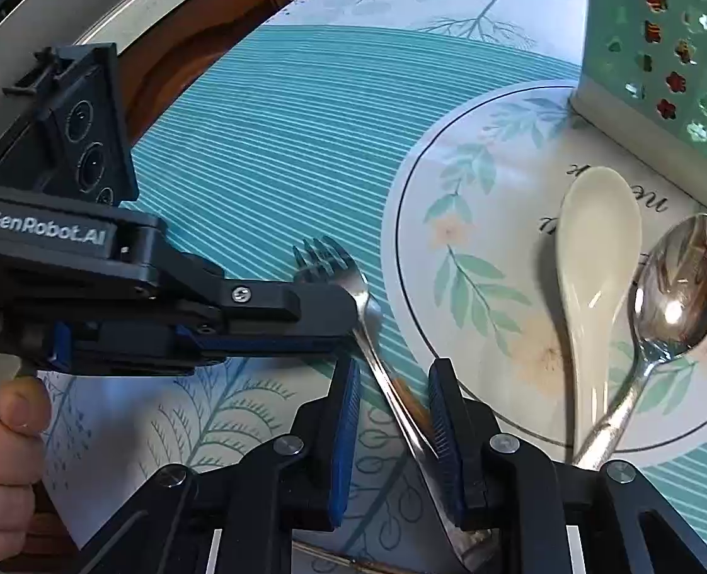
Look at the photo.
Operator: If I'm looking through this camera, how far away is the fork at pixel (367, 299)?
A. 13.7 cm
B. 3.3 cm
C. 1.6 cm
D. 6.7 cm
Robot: A. 13.7 cm
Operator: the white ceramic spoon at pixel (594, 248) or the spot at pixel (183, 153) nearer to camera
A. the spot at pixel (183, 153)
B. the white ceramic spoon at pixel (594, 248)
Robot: B. the white ceramic spoon at pixel (594, 248)
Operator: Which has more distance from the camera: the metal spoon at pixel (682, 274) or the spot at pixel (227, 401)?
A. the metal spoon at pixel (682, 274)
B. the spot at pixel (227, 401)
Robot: B. the spot at pixel (227, 401)
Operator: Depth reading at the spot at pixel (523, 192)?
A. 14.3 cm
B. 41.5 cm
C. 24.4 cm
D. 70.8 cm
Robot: A. 14.3 cm
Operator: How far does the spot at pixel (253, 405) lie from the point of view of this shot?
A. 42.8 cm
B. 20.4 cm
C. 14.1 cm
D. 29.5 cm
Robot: C. 14.1 cm
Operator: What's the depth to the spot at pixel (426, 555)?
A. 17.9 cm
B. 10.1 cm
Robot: B. 10.1 cm
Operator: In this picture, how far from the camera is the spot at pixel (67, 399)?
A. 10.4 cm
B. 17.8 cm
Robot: B. 17.8 cm
